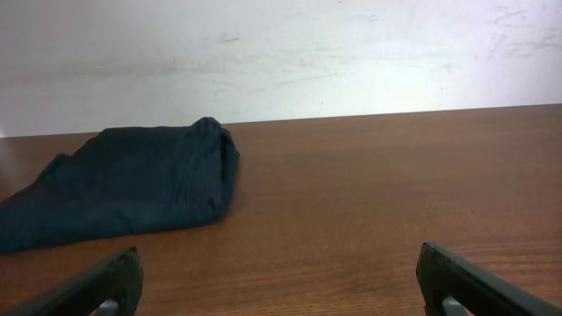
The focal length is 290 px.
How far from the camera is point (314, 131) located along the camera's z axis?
569 millimetres

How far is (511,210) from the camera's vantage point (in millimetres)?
355

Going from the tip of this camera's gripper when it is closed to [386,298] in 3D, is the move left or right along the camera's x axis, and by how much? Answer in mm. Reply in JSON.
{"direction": "right", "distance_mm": 97}

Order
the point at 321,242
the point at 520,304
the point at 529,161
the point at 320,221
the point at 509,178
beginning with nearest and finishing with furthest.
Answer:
1. the point at 520,304
2. the point at 321,242
3. the point at 320,221
4. the point at 509,178
5. the point at 529,161

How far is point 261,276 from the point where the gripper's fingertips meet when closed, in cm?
21.0

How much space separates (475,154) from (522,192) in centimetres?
10.4

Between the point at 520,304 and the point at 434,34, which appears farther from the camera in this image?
the point at 434,34

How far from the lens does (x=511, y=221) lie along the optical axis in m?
0.34

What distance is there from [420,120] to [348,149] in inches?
8.25

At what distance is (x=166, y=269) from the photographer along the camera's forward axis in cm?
29.6

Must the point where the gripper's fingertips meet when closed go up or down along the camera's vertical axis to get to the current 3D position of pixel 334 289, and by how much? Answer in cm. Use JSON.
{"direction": "down", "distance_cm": 9.1}

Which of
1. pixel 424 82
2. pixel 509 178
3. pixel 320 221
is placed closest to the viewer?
pixel 320 221

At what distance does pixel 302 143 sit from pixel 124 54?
14.69 inches

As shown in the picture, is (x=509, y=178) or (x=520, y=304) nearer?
(x=520, y=304)

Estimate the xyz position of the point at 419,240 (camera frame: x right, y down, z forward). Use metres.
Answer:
(0.155, 0.092, 0.319)

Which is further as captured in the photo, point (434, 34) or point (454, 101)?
point (454, 101)

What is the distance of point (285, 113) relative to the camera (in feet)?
2.03

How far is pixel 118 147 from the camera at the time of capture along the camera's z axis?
44.4 cm

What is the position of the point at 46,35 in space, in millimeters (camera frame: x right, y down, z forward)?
(-420, -219, 504)

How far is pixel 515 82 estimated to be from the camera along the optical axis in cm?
62.2

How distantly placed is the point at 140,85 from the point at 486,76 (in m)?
0.73

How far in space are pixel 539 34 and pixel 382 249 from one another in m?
0.60

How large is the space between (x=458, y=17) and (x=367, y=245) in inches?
19.67

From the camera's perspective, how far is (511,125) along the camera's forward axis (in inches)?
22.31

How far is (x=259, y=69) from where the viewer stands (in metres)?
0.57

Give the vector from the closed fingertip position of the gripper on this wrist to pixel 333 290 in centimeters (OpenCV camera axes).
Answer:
(5.0, 9.1, 17.4)

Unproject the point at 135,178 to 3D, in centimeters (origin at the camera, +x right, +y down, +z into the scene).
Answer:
(-19.5, 2.7, 37.8)
